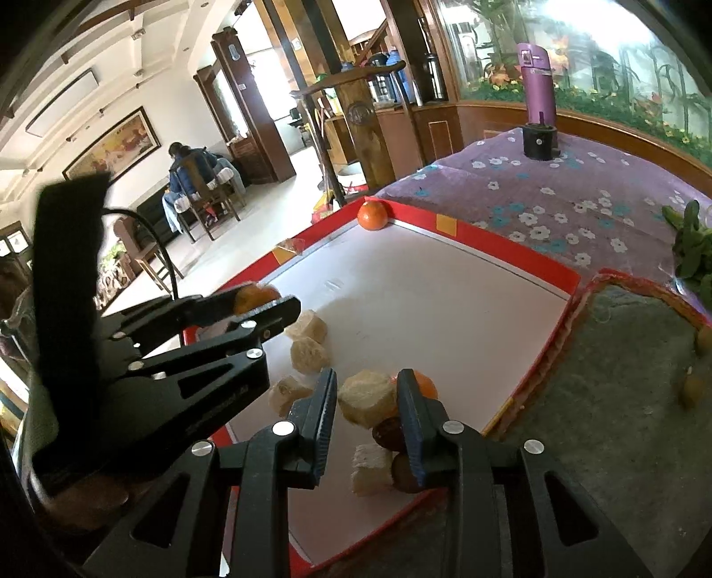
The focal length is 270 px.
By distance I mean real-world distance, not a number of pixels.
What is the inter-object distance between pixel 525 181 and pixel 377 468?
1.273ft

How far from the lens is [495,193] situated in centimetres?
29.9

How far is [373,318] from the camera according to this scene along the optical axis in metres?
0.209

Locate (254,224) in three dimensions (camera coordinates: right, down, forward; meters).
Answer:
(-1.082, -0.814, 2.483)

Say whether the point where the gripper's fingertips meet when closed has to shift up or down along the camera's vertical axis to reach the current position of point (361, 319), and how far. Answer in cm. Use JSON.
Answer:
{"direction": "up", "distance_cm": 2.6}

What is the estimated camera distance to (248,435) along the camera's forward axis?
16.4 cm

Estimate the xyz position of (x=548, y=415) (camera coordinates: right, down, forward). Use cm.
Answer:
(10.4, 6.1, 11.9)

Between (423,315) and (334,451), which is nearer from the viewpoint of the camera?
(334,451)

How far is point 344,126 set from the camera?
69.85 inches

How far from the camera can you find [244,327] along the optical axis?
127 millimetres

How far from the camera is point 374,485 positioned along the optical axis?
113mm

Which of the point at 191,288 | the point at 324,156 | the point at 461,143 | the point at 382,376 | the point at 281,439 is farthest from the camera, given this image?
the point at 191,288

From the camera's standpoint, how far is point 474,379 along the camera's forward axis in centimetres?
15.3

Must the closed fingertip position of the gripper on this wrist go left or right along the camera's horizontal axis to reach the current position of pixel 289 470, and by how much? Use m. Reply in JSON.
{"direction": "left", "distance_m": 0.021}

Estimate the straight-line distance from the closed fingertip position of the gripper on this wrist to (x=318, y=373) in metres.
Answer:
0.067

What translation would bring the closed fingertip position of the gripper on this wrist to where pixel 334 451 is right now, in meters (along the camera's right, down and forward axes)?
(-0.018, 0.049, 0.016)

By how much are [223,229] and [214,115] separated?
2503 millimetres

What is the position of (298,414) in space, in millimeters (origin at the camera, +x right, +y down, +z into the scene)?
(-22, 37, 86)

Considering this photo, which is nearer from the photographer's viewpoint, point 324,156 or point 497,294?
point 497,294

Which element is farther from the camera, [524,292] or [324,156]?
[324,156]

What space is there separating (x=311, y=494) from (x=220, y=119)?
502.6 centimetres

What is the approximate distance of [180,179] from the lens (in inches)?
83.78

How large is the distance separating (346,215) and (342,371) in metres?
0.200

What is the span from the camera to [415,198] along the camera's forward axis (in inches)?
12.94

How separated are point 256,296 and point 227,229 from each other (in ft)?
9.829

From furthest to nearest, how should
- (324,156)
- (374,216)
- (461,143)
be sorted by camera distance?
(461,143), (324,156), (374,216)

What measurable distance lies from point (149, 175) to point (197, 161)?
2165 millimetres
